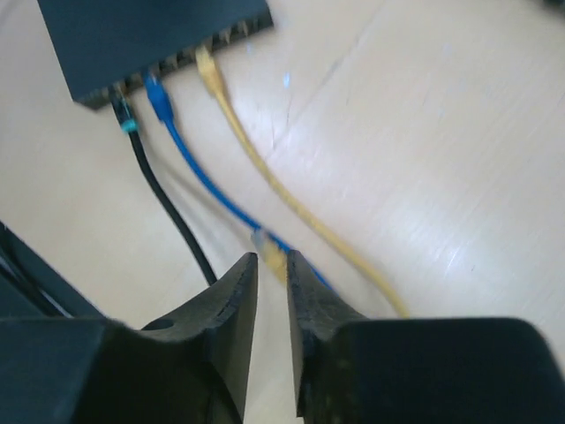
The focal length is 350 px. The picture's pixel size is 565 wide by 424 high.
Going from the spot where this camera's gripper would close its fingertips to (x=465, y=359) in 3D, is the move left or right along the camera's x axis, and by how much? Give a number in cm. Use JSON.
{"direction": "right", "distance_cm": 2.2}

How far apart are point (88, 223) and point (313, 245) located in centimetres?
17.7

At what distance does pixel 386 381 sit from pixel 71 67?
30.8cm

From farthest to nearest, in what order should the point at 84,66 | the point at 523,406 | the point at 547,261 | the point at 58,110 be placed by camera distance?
the point at 58,110, the point at 84,66, the point at 547,261, the point at 523,406

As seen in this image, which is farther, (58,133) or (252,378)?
(58,133)

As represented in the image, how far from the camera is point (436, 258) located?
0.239m

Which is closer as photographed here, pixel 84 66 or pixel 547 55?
pixel 547 55

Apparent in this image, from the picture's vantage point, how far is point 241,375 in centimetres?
9.4

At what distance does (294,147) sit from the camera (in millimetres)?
254

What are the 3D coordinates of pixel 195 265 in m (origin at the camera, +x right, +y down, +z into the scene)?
(-0.066, 0.038, 0.260)

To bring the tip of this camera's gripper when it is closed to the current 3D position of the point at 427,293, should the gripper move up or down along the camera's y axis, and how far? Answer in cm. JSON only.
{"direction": "down", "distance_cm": 3.5}

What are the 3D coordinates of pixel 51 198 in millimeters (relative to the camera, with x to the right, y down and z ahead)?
(-187, -13, 277)

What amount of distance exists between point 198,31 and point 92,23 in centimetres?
8.4

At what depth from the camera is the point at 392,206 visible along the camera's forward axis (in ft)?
0.800

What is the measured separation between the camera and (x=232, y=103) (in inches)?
10.28

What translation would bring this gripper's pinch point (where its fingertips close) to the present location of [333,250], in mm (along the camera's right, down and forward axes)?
(40, 6, 98)

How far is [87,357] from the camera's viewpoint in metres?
0.032

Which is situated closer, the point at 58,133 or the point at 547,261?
the point at 547,261

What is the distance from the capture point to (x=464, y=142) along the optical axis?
0.239 meters

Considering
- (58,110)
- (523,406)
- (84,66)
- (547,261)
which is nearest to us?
(523,406)

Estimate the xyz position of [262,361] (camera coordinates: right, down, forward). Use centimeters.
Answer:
(-1.6, 10.6, 25.2)

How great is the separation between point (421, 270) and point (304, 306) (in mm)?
177

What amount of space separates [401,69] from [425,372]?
0.835 feet

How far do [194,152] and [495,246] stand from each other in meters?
0.223

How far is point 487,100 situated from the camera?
0.238 meters

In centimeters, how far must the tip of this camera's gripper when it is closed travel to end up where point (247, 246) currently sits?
10.9

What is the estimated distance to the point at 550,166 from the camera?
0.231 metres
